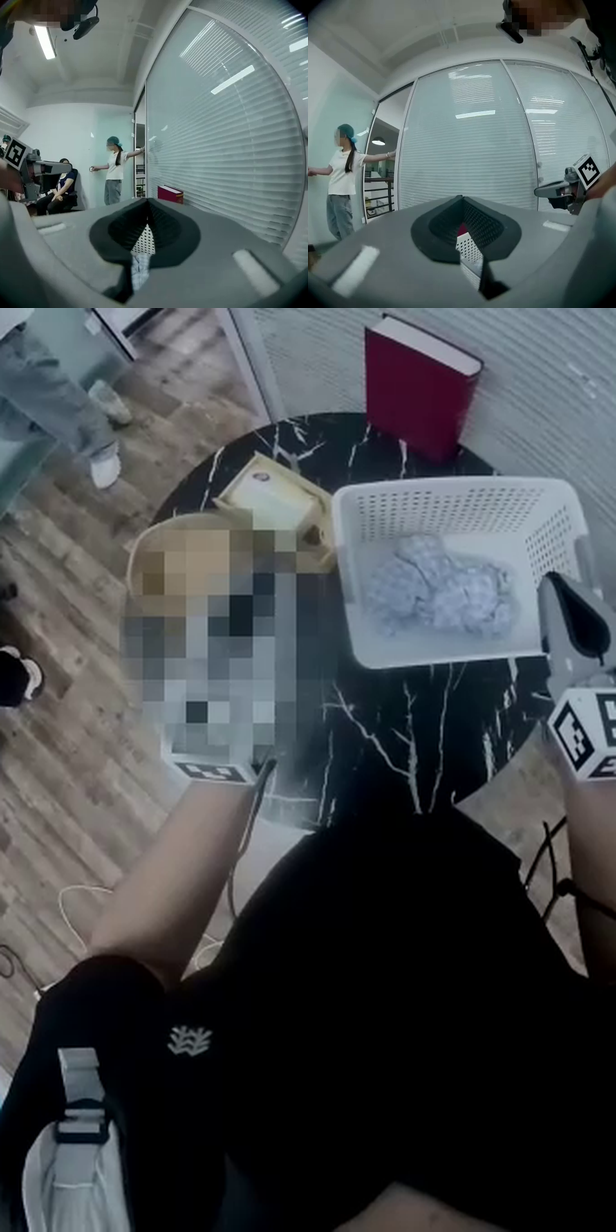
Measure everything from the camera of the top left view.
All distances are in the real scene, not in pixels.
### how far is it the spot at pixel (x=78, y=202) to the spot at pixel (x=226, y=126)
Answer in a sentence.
The straight-line distance between the spot at pixel (x=78, y=202) and the spot at pixel (x=226, y=126) is 2466 mm.

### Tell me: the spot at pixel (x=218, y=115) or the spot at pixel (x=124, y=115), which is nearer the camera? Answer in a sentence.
Between the spot at pixel (x=218, y=115) and the spot at pixel (x=124, y=115), the one closer to the camera is the spot at pixel (x=218, y=115).

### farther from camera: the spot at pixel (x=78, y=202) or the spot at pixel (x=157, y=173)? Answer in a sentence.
Of the two, the spot at pixel (x=78, y=202) and the spot at pixel (x=157, y=173), the farther is the spot at pixel (x=78, y=202).

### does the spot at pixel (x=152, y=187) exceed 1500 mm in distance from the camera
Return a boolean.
false

